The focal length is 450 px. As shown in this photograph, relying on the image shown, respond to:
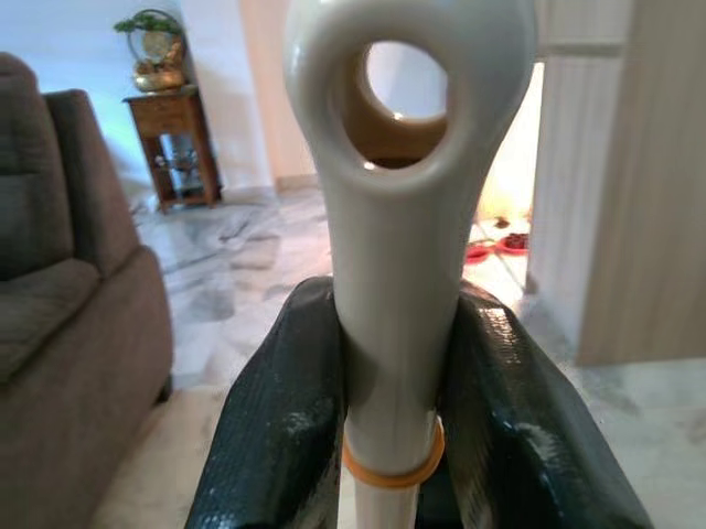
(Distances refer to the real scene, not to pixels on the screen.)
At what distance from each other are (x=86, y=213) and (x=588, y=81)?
1103 millimetres

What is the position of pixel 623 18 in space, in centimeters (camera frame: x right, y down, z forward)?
(50.8, -45.9, 85.5)

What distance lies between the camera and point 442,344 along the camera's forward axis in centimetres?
7.8

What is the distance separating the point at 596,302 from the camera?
1.088 meters

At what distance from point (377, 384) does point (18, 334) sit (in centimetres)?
88.8

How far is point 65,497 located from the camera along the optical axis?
2.607 feet

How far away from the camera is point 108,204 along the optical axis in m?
0.946

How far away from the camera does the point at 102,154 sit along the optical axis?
0.940m

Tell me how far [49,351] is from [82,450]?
0.196 meters

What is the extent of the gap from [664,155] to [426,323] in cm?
106.5

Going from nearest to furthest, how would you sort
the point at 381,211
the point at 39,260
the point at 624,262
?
1. the point at 381,211
2. the point at 39,260
3. the point at 624,262

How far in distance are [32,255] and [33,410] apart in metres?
0.275

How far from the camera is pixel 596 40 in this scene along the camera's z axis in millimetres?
953

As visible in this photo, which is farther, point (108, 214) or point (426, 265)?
point (108, 214)

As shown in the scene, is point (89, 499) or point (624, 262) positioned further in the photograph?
point (624, 262)

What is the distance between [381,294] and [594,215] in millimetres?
1086

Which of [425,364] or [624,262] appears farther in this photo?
[624,262]

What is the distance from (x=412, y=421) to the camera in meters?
0.089

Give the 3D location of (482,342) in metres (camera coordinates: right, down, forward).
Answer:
(0.020, 0.013, 0.070)

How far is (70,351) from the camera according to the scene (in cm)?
80.4

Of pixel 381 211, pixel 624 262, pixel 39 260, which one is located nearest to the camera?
pixel 381 211

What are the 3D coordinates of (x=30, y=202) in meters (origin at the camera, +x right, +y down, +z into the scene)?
(-0.579, -0.102, 0.798)

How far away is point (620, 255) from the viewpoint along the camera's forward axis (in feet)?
3.359
